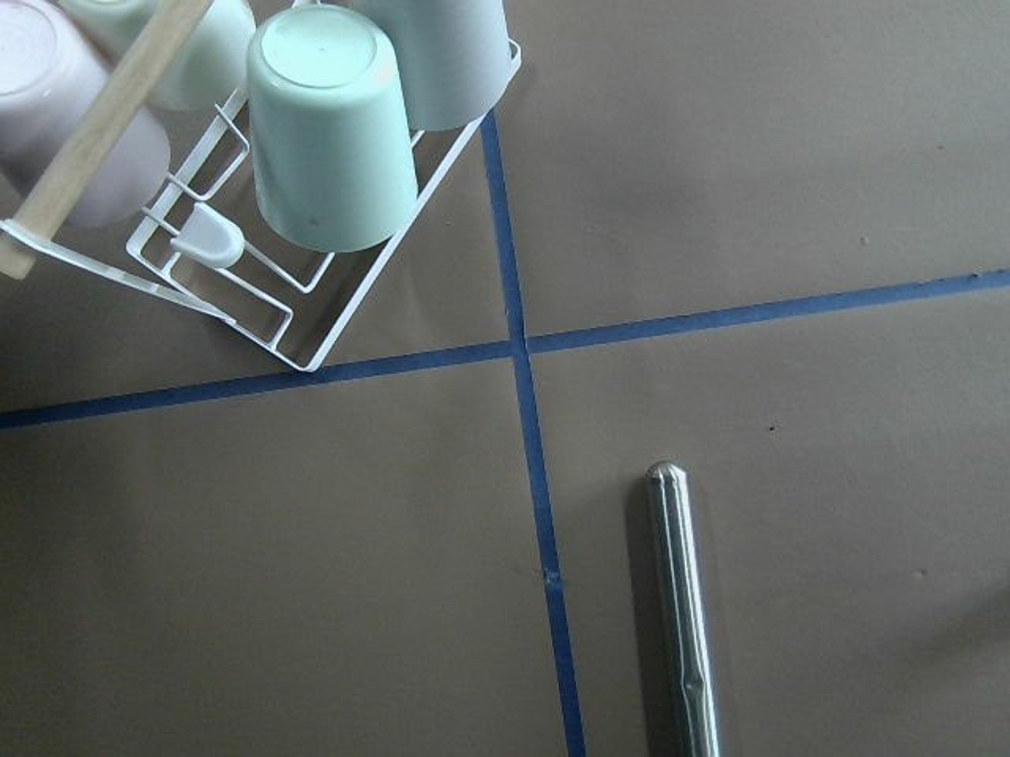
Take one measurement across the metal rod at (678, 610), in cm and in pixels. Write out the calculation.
Real size ≈ 2.1 cm
Endpoints: (663, 612), (702, 607)
Apparent size = √((702 − 663)² + (612 − 607)²) = 39 px
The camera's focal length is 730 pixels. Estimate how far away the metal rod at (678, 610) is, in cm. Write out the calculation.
Distance from the camera = focal length × real size / apparent size = 730 × 2.1 / 39 = 39.3 cm
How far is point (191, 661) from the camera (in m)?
0.421
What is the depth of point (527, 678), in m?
0.415
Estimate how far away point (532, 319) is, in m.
0.428
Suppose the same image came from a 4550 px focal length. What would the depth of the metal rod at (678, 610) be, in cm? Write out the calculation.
Distance from the camera = focal length × real size / apparent size = 4550 × 2.1 / 39 = 245.0 cm
